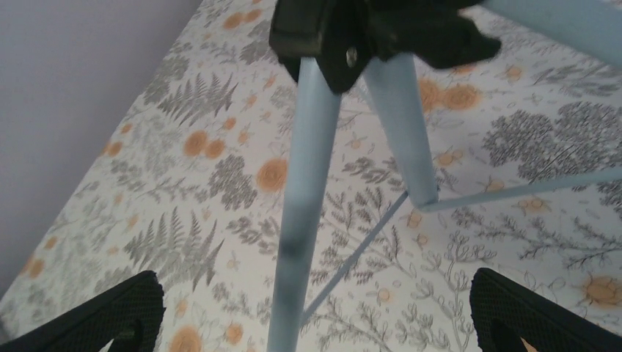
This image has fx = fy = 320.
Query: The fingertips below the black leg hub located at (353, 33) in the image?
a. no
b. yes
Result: b.
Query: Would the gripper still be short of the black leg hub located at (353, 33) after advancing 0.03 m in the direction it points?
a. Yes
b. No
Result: b.
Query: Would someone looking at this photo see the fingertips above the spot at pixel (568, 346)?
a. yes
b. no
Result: a.
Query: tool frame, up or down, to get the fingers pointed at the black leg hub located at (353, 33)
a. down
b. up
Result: b.
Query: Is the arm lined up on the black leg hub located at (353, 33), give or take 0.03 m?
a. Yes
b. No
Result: b.
